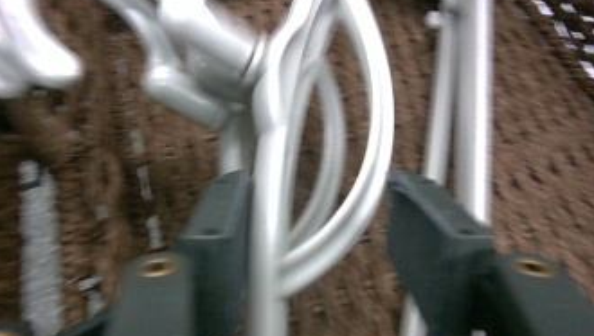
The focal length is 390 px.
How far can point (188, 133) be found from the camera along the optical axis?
8.15 inches

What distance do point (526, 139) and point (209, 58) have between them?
0.173 metres

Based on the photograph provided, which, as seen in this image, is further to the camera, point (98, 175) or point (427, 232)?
point (98, 175)

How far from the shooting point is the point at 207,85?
128mm

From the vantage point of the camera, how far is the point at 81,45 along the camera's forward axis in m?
0.179

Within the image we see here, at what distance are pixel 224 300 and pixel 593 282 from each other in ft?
0.600

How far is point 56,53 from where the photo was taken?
3.85 inches

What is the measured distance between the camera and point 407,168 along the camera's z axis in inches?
7.99

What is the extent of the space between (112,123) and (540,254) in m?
0.216

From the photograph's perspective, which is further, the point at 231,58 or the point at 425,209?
the point at 231,58

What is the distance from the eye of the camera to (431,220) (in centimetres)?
8.1

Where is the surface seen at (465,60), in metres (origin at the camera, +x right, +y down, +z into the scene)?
(0.095, -0.061, 0.223)

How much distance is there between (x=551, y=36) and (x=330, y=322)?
0.678 feet

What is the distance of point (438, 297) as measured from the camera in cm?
7.7

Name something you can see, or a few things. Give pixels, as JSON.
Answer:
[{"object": "metal hanger", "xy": [270, 256]}]

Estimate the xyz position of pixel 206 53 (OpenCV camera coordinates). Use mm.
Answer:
(-27, -35, 118)

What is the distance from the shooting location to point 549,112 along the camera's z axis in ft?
0.704

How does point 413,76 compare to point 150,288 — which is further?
point 413,76
